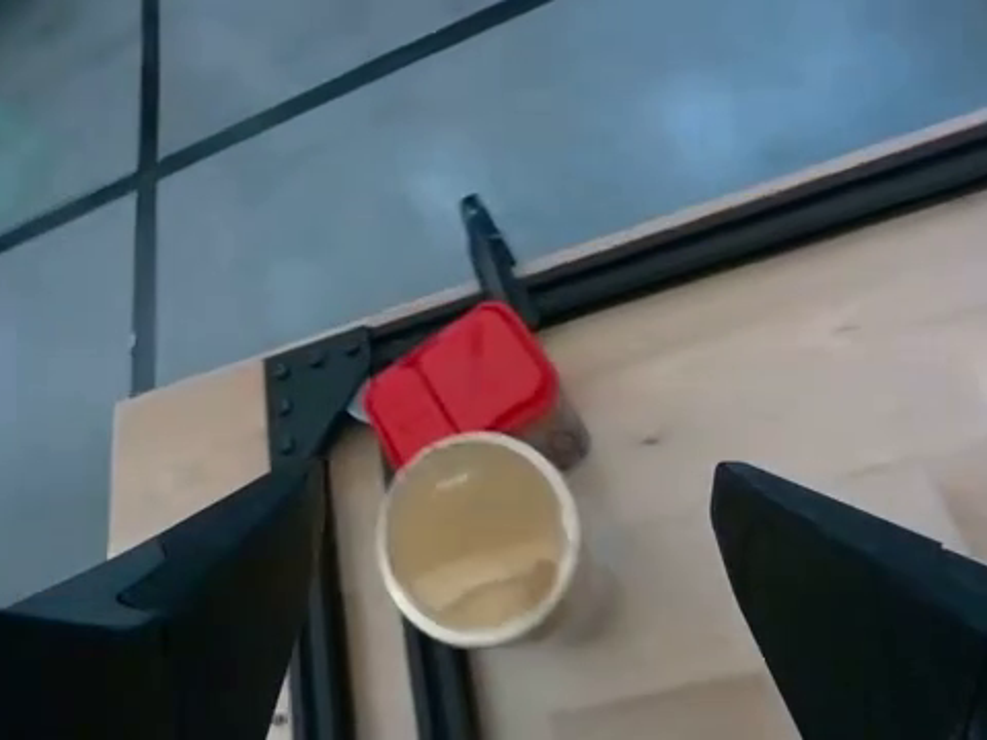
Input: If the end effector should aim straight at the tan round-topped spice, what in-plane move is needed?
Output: 0.1 centimeters left and 5.1 centimeters down should do it.
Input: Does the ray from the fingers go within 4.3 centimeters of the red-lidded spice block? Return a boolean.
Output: True
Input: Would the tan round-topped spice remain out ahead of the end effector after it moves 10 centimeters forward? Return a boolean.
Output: False
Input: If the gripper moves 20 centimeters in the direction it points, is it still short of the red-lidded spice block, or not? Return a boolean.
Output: False
